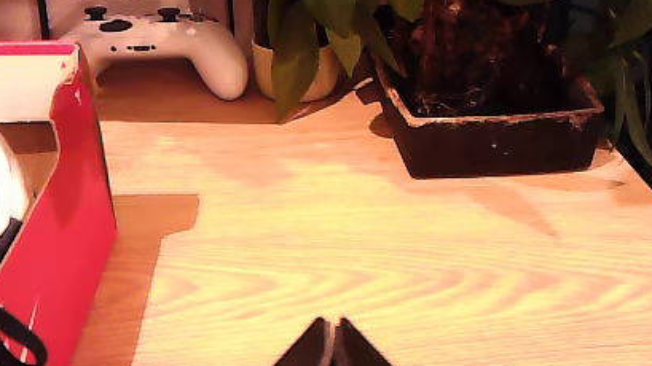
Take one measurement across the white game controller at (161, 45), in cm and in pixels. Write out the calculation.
True size ≈ 13.9 cm
Endpoints: (74, 28), (246, 63)
Size in the image = √((246 − 74)² + (63 − 28)²) = 176 px
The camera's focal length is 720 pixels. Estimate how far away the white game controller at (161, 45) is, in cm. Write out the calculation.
Distance from the camera = focal length × true size / size in the image = 720 × 13.9 / 176 = 56.9 cm
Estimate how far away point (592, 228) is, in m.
0.403
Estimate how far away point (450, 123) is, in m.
0.420
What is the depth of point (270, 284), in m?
0.365
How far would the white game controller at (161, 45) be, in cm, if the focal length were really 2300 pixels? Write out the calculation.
Distance from the camera = focal length × true size / size in the image = 2300 × 13.9 / 176 = 181.6 cm
